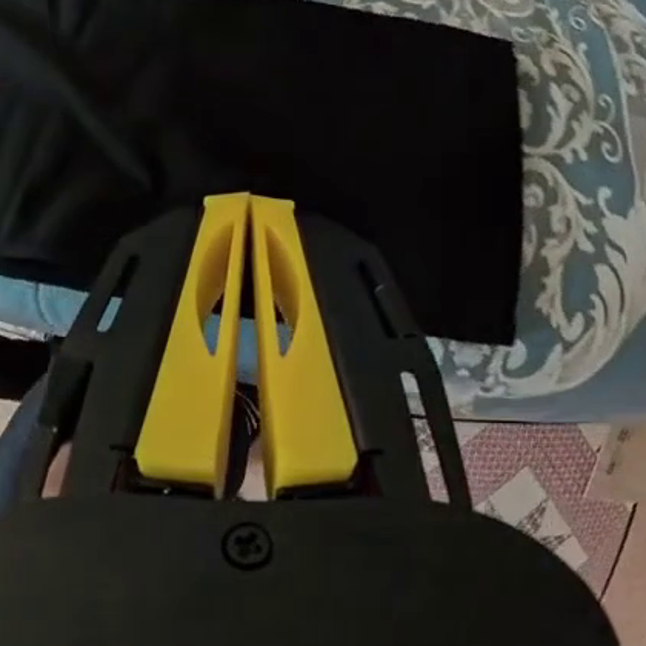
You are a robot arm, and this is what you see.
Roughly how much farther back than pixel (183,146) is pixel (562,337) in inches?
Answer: 1.6
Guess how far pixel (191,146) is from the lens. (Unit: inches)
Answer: 10.7
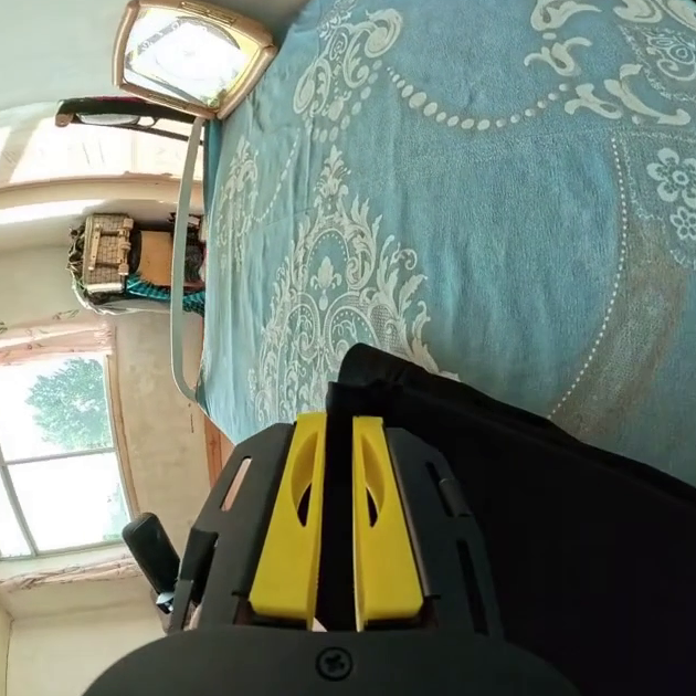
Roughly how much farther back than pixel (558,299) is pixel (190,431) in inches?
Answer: 124.6
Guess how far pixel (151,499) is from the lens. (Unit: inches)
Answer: 121.0
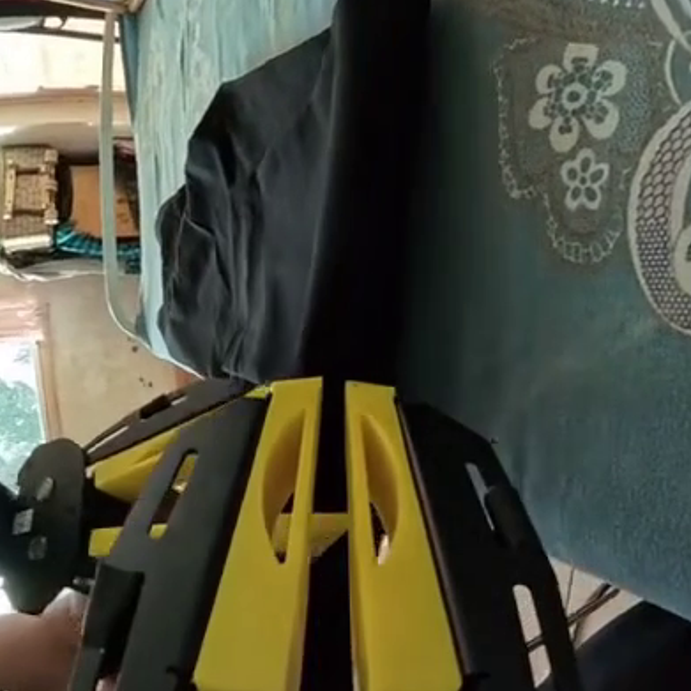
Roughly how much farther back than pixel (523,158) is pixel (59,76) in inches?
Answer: 72.9
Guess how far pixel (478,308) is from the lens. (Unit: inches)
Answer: 9.3
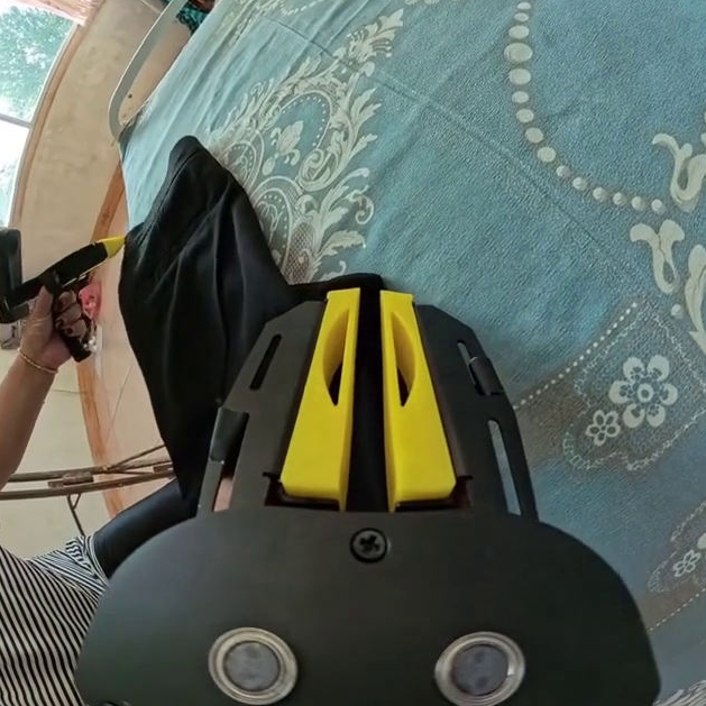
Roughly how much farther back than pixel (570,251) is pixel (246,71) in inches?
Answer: 7.6
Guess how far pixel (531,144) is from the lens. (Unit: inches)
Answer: 6.7
